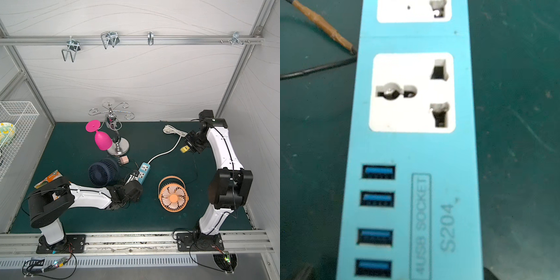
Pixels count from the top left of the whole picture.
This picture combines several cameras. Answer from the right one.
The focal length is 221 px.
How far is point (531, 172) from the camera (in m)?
0.103
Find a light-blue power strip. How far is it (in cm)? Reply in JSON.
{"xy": [411, 153], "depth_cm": 8.0}
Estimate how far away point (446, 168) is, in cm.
7.7
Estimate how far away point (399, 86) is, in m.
0.088
